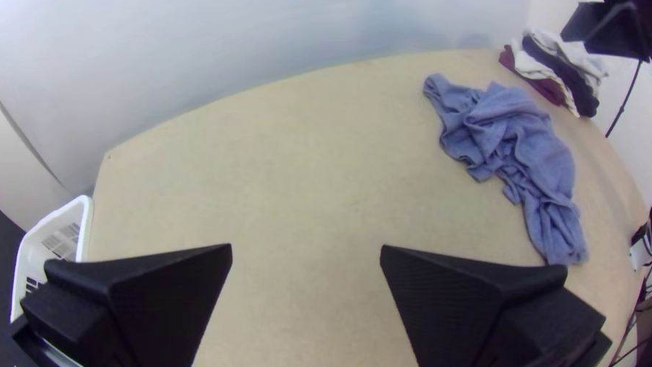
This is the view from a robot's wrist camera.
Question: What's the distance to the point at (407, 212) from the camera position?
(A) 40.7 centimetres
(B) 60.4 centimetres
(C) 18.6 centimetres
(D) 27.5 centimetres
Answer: D

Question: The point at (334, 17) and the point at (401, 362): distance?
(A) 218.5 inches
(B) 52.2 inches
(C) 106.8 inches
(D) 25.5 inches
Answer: D

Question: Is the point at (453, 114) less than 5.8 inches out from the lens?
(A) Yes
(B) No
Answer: B

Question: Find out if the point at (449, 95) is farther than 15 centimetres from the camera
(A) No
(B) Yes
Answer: B

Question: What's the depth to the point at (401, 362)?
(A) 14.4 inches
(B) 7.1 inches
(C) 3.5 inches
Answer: B

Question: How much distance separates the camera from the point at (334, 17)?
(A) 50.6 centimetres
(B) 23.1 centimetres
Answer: A

